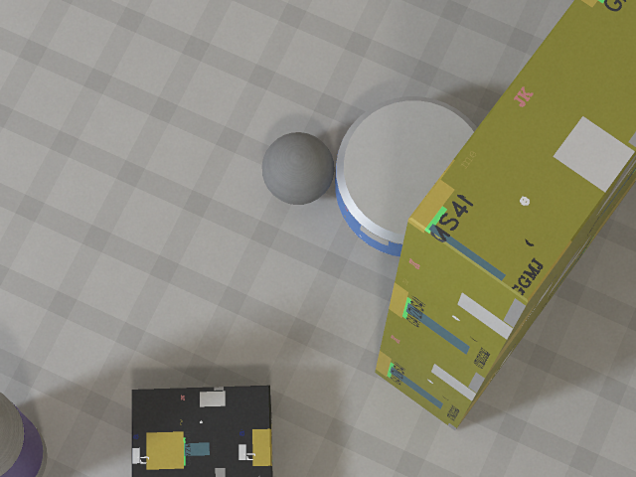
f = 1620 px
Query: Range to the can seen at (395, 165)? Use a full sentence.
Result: Looking through the camera, the can seen at (395, 165) is about 877 mm away.
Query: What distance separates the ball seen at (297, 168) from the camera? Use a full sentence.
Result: Seen from the camera, the ball seen at (297, 168) lies at a depth of 872 mm.
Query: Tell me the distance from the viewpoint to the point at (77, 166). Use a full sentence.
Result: In this image, the depth of the point at (77, 166) is roughly 912 mm.
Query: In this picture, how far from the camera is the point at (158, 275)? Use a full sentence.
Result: The depth at the point at (158, 275) is 895 mm.
